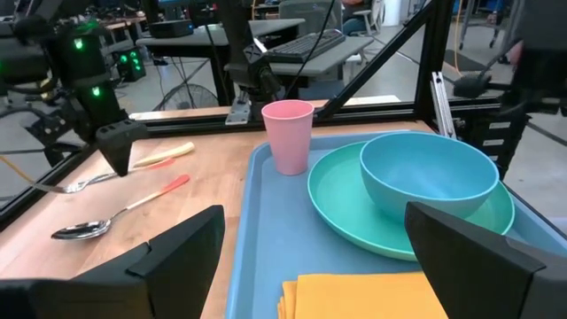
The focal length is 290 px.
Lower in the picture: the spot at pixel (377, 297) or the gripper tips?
the spot at pixel (377, 297)
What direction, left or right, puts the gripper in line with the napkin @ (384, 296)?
right
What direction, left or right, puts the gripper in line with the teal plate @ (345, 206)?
right
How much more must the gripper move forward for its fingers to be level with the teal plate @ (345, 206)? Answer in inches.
10.4 inches
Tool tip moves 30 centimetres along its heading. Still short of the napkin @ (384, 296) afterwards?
no
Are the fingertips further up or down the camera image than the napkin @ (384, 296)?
up
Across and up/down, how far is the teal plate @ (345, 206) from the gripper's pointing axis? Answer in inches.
right: 2.9 inches and down: 5.6 inches
